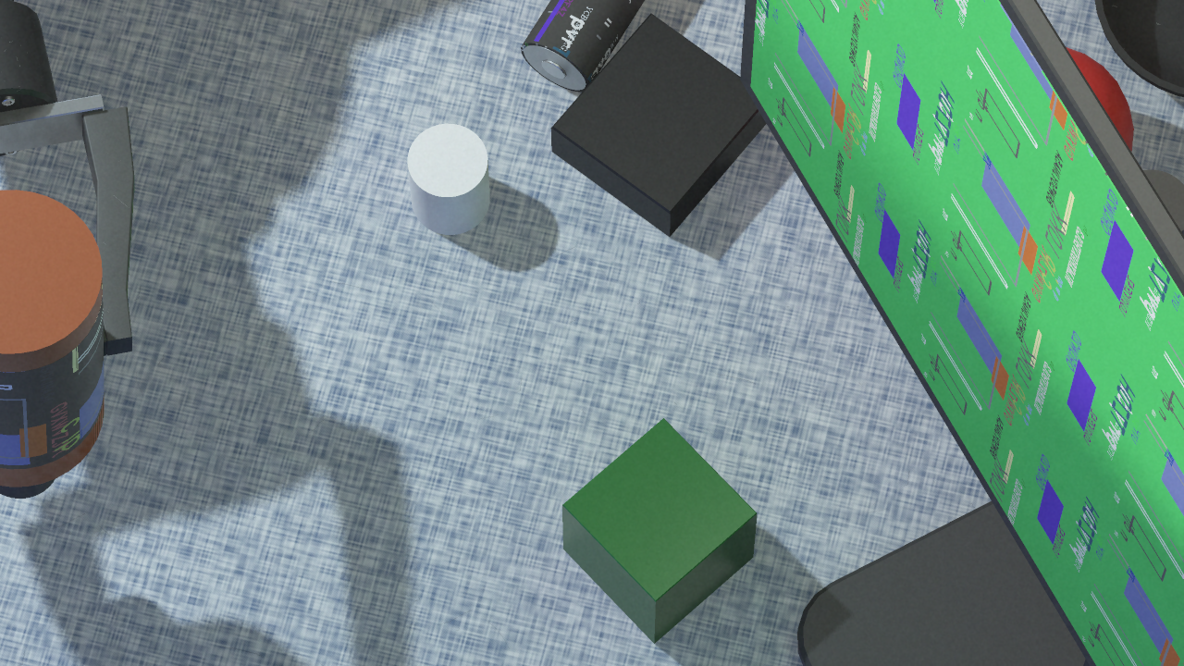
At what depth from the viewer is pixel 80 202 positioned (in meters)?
1.923

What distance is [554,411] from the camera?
1889 mm

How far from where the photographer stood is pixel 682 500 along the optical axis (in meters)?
1.818

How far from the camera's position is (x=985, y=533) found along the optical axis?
6.098 ft

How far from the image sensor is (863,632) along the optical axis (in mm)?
1844

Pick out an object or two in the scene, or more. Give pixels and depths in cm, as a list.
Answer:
- cylinder [449, 178]: 188.4 cm
- block [659, 530]: 181.3 cm

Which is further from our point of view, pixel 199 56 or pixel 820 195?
pixel 199 56

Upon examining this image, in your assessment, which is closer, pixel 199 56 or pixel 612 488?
pixel 612 488

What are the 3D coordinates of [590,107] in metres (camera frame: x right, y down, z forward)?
(-0.001, -0.092, 1.910)

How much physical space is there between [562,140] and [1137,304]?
46.5 centimetres

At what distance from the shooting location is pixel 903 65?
161.7 centimetres

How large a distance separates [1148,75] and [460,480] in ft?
1.074

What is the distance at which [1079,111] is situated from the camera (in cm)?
145.5

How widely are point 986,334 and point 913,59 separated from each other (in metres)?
0.126

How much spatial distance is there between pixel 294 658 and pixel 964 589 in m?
0.266

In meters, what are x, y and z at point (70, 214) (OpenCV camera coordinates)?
(-0.186, -0.042, 1.665)

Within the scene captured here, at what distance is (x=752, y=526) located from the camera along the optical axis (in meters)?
1.826
